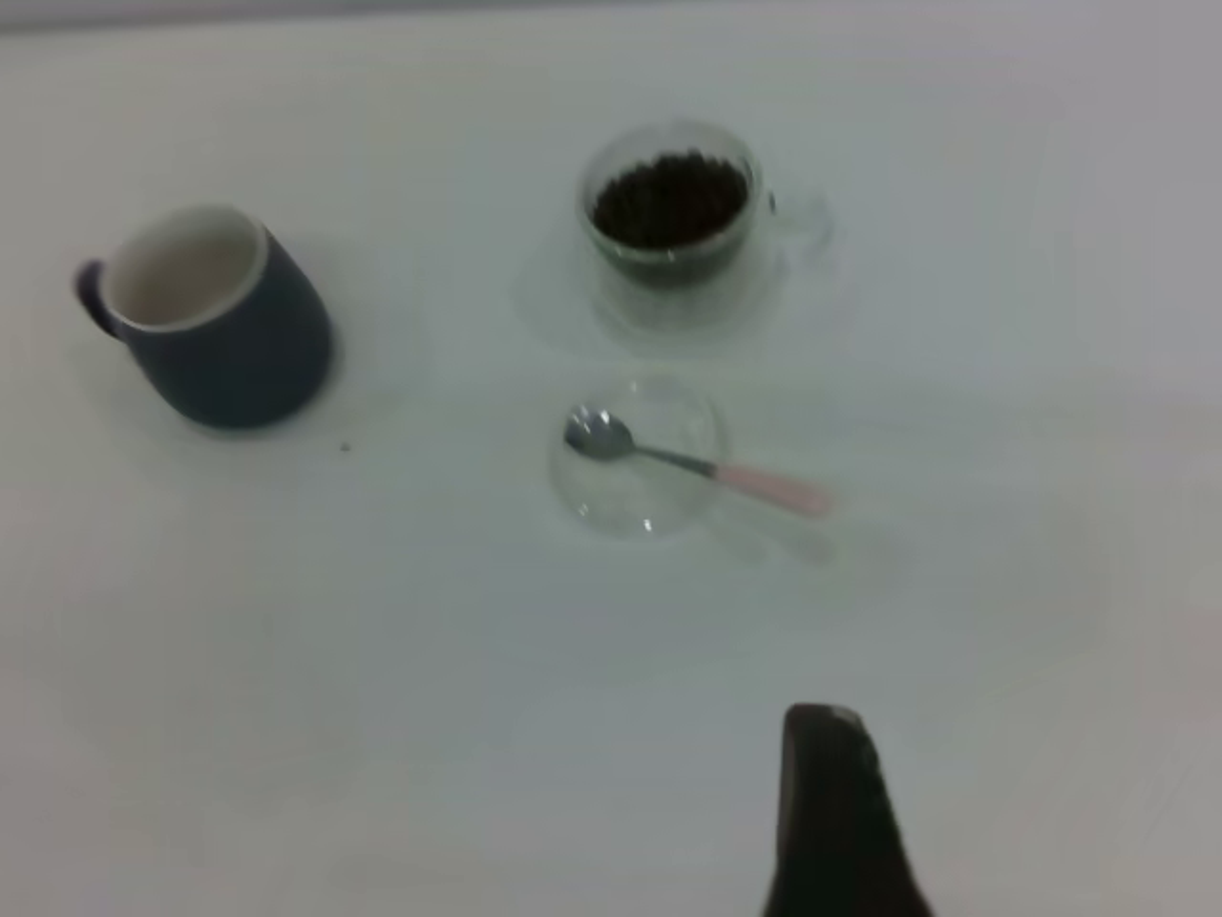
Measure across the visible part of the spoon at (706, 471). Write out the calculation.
True size ≈ 13.2 cm
Edge pixels: (565, 424), (826, 511)
Apparent size = √((826 − 565)² + (511 − 424)²) = 275 px
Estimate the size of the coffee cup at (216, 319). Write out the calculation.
True size ≈ 11.0 cm
Edge pixels: (144, 229), (291, 412)
Apparent size = √((291 − 144)² + (412 − 229)²) = 235 px
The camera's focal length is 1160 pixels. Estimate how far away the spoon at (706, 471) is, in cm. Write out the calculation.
Depth = focal length × true size / apparent size = 1160 × 13.2 / 275 = 55.7 cm
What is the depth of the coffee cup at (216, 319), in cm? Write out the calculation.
Depth = focal length × true size / apparent size = 1160 × 11.0 / 235 = 54.3 cm
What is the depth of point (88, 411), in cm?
61.8
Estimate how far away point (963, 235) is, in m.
0.590
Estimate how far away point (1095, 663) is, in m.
0.474
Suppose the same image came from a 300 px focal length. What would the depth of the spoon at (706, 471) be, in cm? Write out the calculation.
Depth = focal length × true size / apparent size = 300 × 13.2 / 275 = 14.4 cm
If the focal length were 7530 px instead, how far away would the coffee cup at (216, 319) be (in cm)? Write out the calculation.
Depth = focal length × true size / apparent size = 7530 × 11.0 / 235 = 352.5 cm
